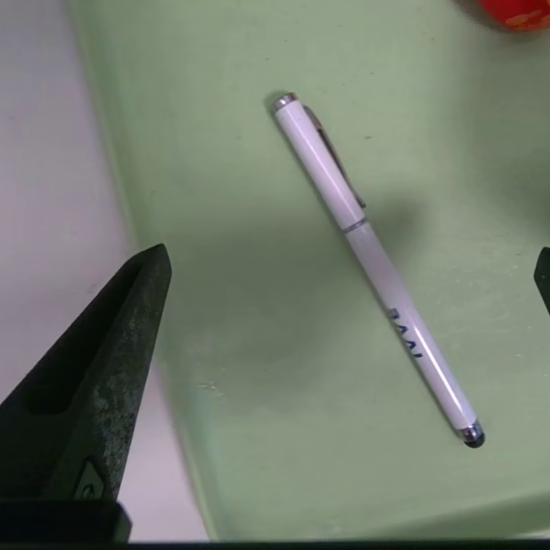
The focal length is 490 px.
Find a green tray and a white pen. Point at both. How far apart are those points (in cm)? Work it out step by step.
Green tray: at (483, 119), depth ≈ 16.7 cm
White pen: at (303, 128), depth ≈ 15.9 cm
Gap in the image plane ≈ 6.1 cm
Depth gap = 16.7 - 15.9 = 0.8 cm
Total distance = sqrt(gap in the image plane^2 + depth gap^2) = sqrt(6.1^2 + 0.8^2) = 6.2 cm
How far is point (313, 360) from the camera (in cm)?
17.6
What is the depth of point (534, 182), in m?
0.171
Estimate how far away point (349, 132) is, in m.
0.166
